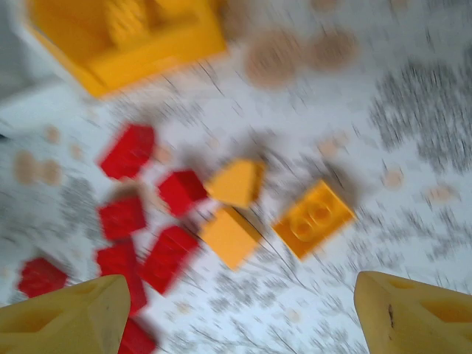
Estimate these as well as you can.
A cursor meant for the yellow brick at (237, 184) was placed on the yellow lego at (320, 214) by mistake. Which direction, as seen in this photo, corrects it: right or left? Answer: left
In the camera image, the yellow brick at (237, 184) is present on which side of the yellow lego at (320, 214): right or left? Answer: left
